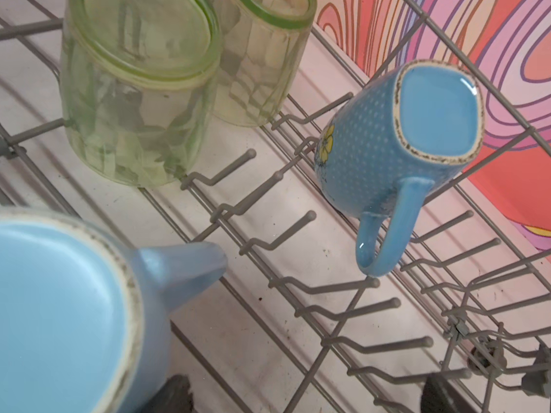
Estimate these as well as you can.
Operator: Give the straight-line distance between the plain blue mug at <405, 136> and the tool tip.
A) 6cm
B) 36cm
C) 20cm
D) 11cm
Robot: D
Operator: Camera-to-dish rack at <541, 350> range?
A) 13cm
B) 27cm
Robot: B
Operator: How far laterally do the gripper fingers have to travel to be aligned with the dish rack?
A) left 20cm
B) right 20cm
Robot: B
